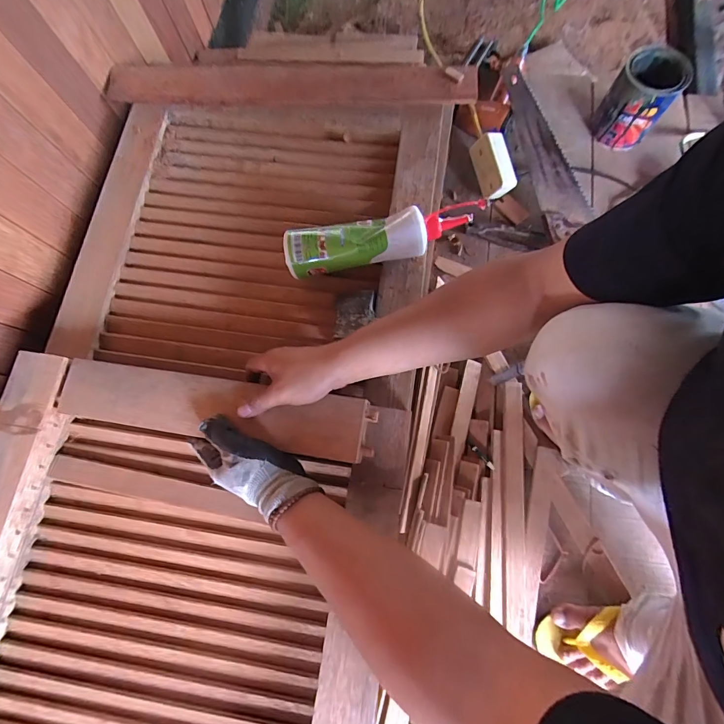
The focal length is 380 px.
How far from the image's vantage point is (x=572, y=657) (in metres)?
0.531

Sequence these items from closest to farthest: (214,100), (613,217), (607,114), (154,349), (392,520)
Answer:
(613,217) → (392,520) → (154,349) → (214,100) → (607,114)

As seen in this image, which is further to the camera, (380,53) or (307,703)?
(380,53)

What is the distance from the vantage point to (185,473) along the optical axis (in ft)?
1.588

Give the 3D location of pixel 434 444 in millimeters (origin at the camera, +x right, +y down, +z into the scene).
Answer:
(119, 135, 616)

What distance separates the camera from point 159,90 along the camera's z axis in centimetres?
59.9

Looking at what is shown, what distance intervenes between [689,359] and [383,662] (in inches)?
12.17

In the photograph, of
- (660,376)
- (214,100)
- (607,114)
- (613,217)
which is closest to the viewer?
(660,376)

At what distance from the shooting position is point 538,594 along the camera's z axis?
22.71 inches

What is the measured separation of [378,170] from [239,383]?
382 mm

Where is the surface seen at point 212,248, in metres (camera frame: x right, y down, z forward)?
(-0.222, -0.170, 0.559)

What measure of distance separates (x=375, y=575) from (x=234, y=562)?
236 mm

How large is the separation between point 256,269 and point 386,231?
0.663ft

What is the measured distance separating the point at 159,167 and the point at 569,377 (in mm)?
650

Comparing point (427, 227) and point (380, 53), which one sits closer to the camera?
point (427, 227)

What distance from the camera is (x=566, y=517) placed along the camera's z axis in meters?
0.596

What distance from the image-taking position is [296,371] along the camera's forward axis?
0.398 metres

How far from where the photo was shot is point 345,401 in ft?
1.362

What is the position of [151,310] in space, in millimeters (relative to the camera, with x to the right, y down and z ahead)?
(-303, -75, 542)

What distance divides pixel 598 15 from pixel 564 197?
208.1 cm

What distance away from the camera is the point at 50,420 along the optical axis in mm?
475

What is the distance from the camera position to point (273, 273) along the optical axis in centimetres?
54.1

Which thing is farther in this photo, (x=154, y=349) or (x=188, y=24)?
(x=188, y=24)
